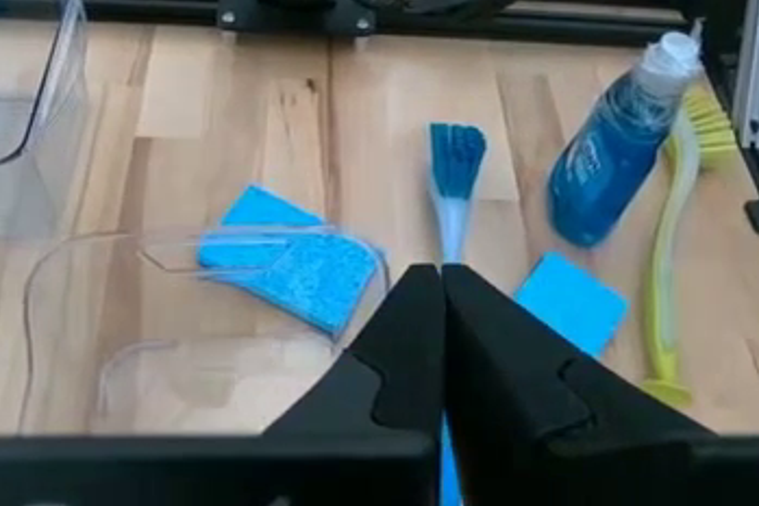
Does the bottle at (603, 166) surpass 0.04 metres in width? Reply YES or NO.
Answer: YES
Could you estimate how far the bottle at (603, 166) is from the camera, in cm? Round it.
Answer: The depth is 44 centimetres.
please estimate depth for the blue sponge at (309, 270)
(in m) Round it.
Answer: It's about 0.44 metres away.
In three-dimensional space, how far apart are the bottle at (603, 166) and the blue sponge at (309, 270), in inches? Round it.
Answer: approx 8 inches
